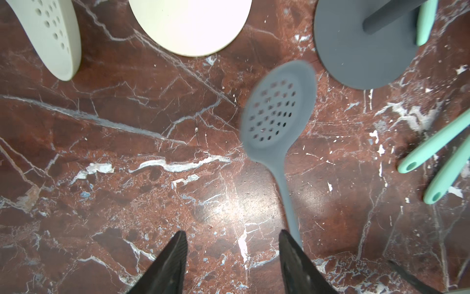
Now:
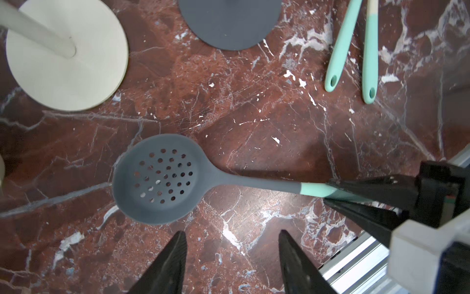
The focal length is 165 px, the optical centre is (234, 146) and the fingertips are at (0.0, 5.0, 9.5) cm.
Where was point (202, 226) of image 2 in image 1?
[223, 224]
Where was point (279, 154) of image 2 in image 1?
[324, 201]
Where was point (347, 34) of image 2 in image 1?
[449, 134]
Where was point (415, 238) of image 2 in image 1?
out of view
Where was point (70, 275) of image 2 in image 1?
[83, 198]
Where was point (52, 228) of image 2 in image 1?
[88, 147]
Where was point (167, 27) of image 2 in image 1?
[293, 21]
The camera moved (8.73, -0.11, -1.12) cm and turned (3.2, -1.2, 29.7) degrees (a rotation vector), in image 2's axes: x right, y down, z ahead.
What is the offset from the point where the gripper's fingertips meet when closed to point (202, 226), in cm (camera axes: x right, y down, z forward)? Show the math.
Match in image 1: (223, 224)
Lens distortion: small
Corrected for the turn = (223, 224) rotated by (-3.2, 1.2, -29.7) degrees = (270, 229)
Parallax in x = 270 - 202 = 68 px
Pixels from centre = 270 - 234 = 36 px
Depth = (focal length * move right - pixels from centre * move ahead) / parallax = (165 * 8.73 - 36 * (-1.12)) / 68 = (1440.45 - (-40.32)) / 68 = 1480.77 / 68 = 21.8 cm
Right of the camera ~ -4.3 cm
Down from the camera ~ 10.0 cm
From the fingertips = (right, down, depth) - fingertips = (-4.3, 10.0, 21.8) - (0.0, 5.0, 9.5) = (-4.3, 5.0, 12.3) cm
Between the fingers? no
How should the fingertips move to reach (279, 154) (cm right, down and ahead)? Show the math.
Match in image 1: (324, 201)
Lens distortion: small
Corrected for the turn = (324, 201) rotated by (-3.2, 1.2, -29.7) degrees = (348, 157)
Parallax in x = 348 - 279 = 69 px
Pixels from centre = 348 - 234 = 114 px
Depth = (focal length * move right - pixels from centre * move ahead) / parallax = (165 * 8.73 - 114 * (-1.12)) / 69 = (1440.45 - (-127.68)) / 69 = 1568.13 / 69 = 22.7 cm
Right of the camera = (x - centre x) * depth / focal length = (279 - 234) * 22.7 / 165 = 6.2 cm
Down from the camera = (y - centre y) * depth / focal length = (154 - 146) * 22.7 / 165 = 1.1 cm
From the fingertips = (right, down, depth) - fingertips = (6.2, 1.1, 22.7) - (0.0, 5.0, 9.5) = (6.2, -3.9, 13.2) cm
Between the fingers? no
